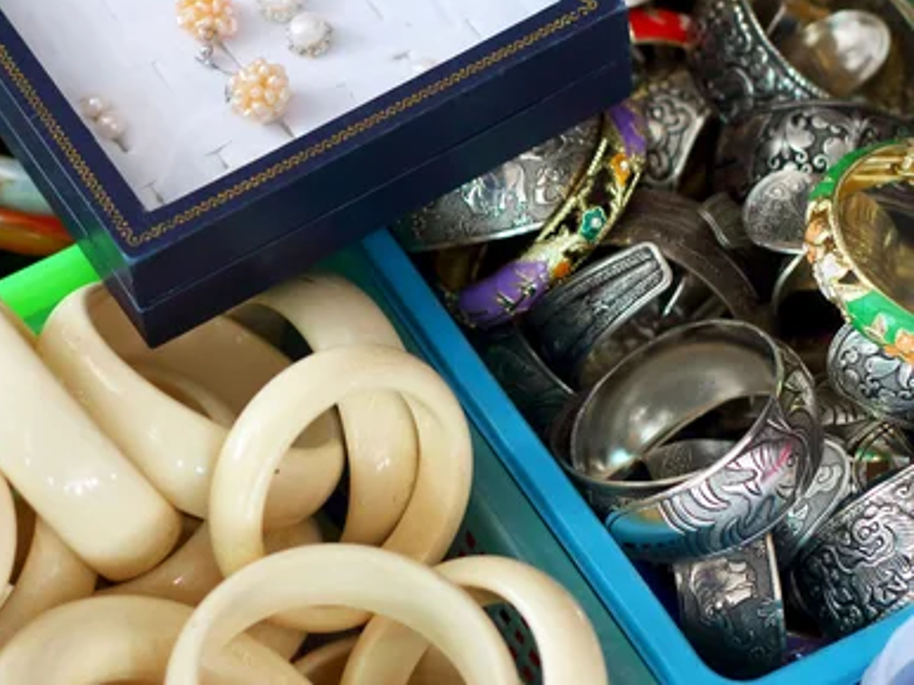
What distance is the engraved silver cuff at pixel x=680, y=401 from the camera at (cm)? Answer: 68.7
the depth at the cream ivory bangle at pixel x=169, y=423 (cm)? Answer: 61.0
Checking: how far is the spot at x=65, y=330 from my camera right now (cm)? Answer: 62.7
